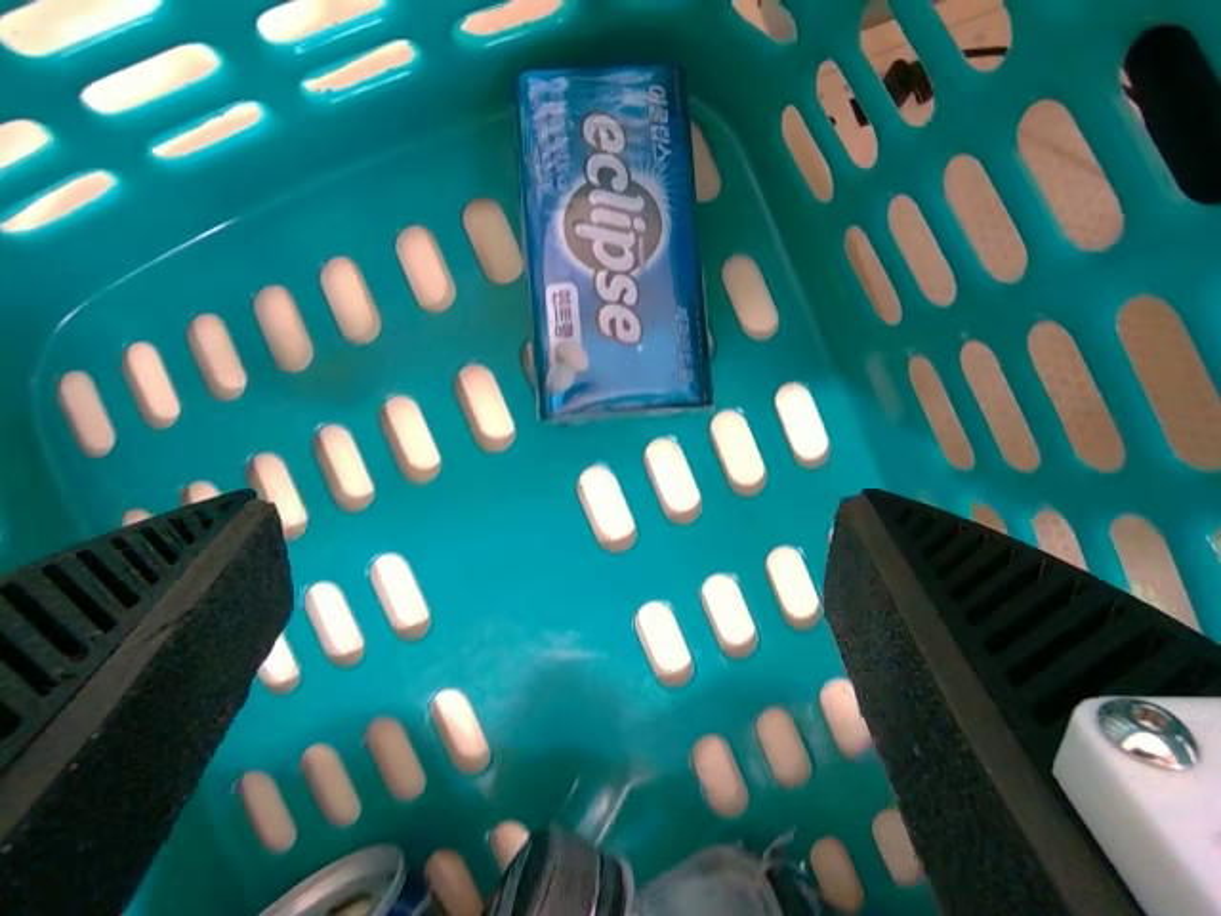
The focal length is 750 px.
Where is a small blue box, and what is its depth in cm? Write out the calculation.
Location: (607, 172)
Opposite edges: (599, 70), (625, 410)
Apparent size = √((625 - 599)² + (410 - 70)²) = 341 px
True size ≈ 7.7 cm
Depth = focal length · true size / apparent size = 750 · 7.7 / 341 = 16.9 cm
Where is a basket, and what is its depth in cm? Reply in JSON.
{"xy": [260, 258], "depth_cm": 18.4}
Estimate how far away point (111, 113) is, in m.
0.140
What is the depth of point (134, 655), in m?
0.080
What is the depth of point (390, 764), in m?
0.189
